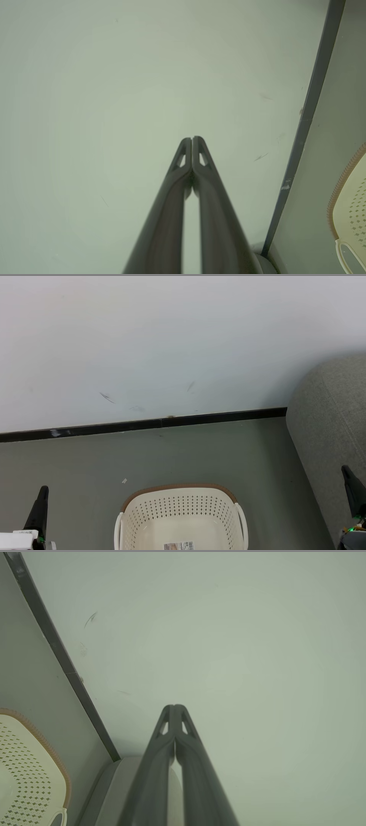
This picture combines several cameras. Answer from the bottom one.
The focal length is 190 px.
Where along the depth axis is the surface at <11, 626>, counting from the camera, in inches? 19.7 in from the camera.
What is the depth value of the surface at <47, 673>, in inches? Its depth is about 23.5 in.
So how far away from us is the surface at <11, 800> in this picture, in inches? The surface at <11, 800> sits about 16.2 in away.
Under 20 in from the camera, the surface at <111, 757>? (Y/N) N
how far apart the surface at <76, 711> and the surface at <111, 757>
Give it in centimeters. Somewhere around 29.8 cm.
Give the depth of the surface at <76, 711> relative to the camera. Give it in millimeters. 693 mm.
